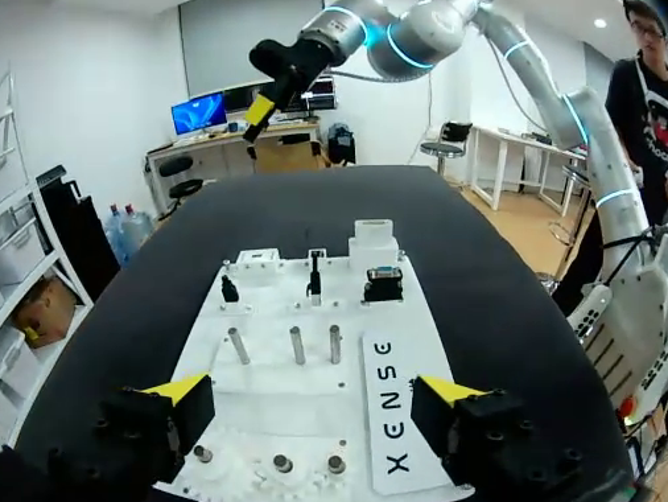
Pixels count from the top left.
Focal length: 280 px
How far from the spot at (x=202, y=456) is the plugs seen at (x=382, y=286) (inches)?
Measured in 3D, the distance from the plugs seen at (x=382, y=286) to the spot at (x=202, y=456) is 8.5in.

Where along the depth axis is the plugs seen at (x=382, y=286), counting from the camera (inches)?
The estimated depth of the plugs seen at (x=382, y=286) from the camera is 10.6in.

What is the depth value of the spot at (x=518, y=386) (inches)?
Measured from the camera, the spot at (x=518, y=386) is 7.3in away.

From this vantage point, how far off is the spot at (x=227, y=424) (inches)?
The image puts the spot at (x=227, y=424) at a depth of 6.8in.

